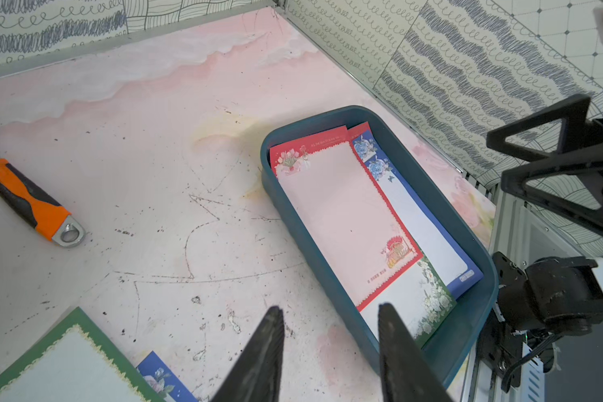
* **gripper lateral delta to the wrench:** Left: 310 mm
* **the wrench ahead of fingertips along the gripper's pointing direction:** 172 mm
